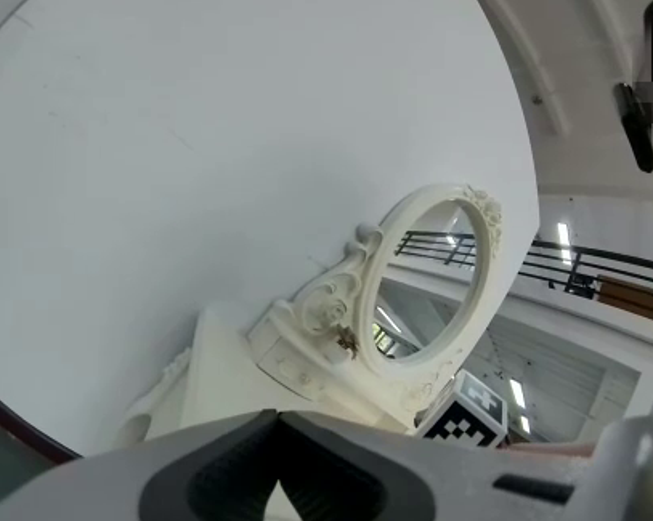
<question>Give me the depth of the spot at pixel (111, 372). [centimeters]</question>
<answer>39.0 centimeters</answer>
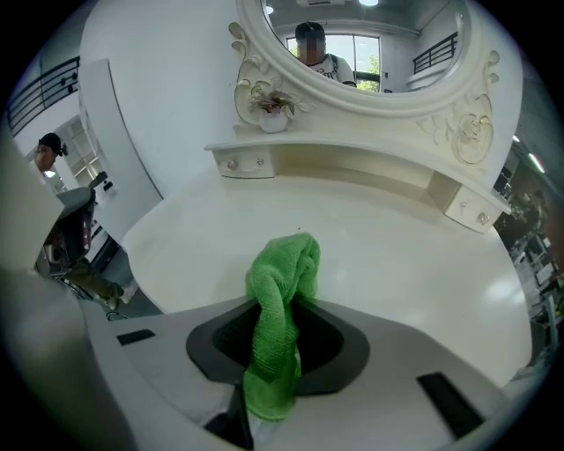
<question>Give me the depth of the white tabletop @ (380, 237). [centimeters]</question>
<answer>15.4 centimeters</answer>
